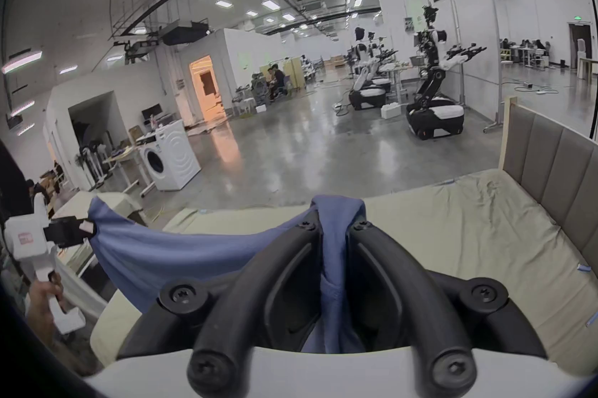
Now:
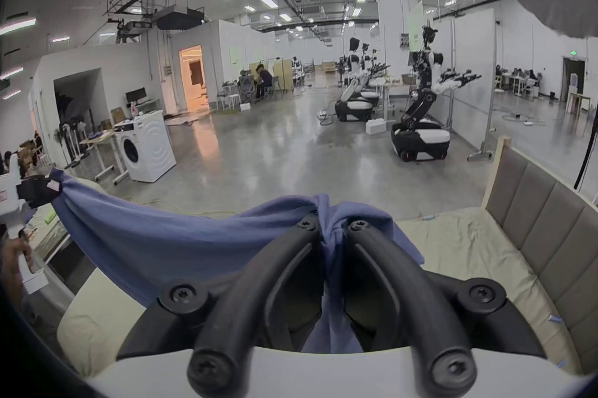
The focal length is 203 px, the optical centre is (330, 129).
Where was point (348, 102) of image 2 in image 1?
[361, 91]
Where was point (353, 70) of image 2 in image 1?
[362, 59]
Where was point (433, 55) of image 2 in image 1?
[436, 33]
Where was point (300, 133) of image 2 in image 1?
[317, 126]
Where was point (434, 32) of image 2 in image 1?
[435, 11]
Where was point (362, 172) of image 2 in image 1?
[382, 154]
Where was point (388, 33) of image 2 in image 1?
[392, 20]
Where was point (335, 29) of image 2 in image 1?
[339, 22]
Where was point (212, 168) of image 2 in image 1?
[235, 170]
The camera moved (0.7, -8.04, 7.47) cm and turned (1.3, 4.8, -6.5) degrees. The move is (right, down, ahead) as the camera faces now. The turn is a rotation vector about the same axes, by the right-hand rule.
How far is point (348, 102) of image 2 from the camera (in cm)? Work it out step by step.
Match in image 1: (361, 91)
Lens distortion: small
With the camera's turn undone = (361, 91) rotated by (-1.3, -4.8, 6.5) degrees = (347, 99)
Disparity in y = 99 - 102 = -3 px, too small to triangulate
Depth by eye ≈ 381.5 cm
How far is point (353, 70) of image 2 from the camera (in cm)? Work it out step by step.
Match in image 1: (362, 59)
Lens distortion: small
With the camera's turn undone = (362, 59) rotated by (-1.3, -4.8, 6.5) degrees = (352, 68)
Disparity in y = 68 - 70 = -2 px, too small to triangulate
Depth by eye ≈ 356.1 cm
